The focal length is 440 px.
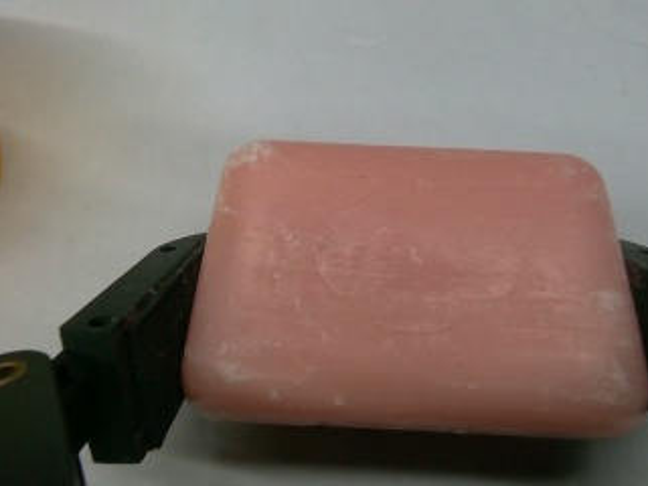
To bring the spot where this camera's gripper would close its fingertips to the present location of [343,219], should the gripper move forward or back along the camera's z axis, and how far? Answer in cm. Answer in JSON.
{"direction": "back", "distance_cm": 3.6}

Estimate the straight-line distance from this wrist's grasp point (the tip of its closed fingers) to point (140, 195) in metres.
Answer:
0.07

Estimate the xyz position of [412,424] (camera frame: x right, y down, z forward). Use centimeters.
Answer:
(1.3, 2.7, 6.4)

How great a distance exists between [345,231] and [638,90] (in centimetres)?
11.3

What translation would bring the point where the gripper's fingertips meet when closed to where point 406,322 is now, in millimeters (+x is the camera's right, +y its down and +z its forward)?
(-6, 6, -45)

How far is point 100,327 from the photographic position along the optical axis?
0.211 ft

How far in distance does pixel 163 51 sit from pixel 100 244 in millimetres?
66

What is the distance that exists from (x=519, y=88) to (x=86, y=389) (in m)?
0.13

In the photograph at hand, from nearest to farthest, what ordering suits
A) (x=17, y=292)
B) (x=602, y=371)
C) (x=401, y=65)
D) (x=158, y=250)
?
(x=602, y=371) → (x=158, y=250) → (x=17, y=292) → (x=401, y=65)

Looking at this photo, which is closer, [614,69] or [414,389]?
[414,389]

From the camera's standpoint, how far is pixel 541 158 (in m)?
0.08

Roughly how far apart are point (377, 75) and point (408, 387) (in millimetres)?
100

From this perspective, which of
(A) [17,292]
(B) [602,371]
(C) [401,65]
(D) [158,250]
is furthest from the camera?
(C) [401,65]

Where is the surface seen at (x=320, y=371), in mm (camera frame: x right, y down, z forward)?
(0, 19, 65)

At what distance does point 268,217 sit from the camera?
7.7 centimetres

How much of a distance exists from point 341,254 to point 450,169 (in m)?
0.03

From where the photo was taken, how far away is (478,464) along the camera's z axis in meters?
0.08

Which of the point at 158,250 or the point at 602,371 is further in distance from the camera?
the point at 158,250

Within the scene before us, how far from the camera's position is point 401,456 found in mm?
83

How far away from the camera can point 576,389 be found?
0.199 feet

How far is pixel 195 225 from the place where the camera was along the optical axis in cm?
11.4

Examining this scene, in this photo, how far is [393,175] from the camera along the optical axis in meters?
0.08

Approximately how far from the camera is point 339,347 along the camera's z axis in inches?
2.59

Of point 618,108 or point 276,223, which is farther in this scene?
point 618,108

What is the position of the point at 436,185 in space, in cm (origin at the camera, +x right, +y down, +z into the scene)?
(2.0, -1.0, 7.7)

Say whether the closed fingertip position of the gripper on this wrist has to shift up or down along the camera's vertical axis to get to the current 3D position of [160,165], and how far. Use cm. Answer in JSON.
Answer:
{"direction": "up", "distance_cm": 2.8}
